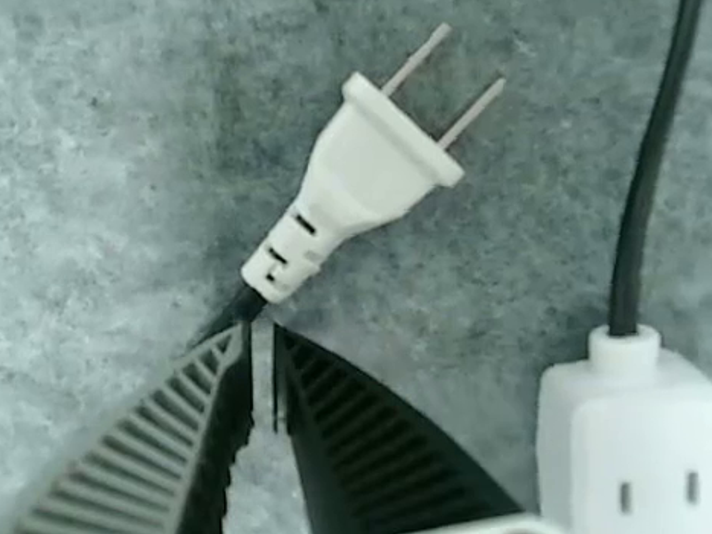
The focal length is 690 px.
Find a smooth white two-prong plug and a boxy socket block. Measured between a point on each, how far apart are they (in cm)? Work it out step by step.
Smooth white two-prong plug: pixel (363, 174), depth ≈ 11.0 cm
Boxy socket block: pixel (638, 455), depth ≈ 11.8 cm
Difference across the image ≈ 6.6 cm
Depth difference = 11.8 - 11.0 = 0.8 cm
Total distance = √(difference across the image² + depth difference²) = √(6.6² + 0.8²) = 6.6 cm
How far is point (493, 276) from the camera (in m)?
0.129
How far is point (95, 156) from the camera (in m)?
0.121
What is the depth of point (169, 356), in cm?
13.1
